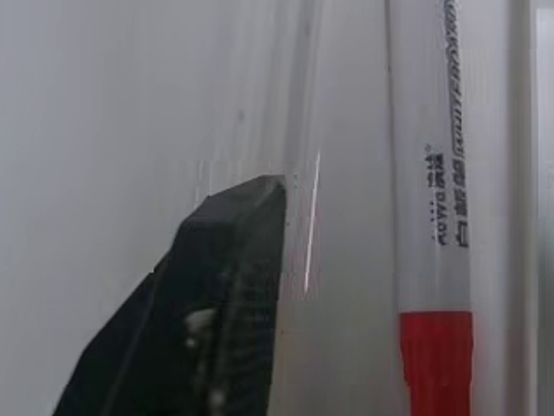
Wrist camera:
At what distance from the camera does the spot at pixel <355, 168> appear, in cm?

14.1

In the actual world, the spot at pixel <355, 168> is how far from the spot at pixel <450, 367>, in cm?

4.3

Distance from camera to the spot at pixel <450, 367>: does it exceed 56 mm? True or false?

true

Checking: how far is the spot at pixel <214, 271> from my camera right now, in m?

0.075

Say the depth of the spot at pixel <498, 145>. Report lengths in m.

0.134

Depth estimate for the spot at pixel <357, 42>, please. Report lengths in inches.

5.7

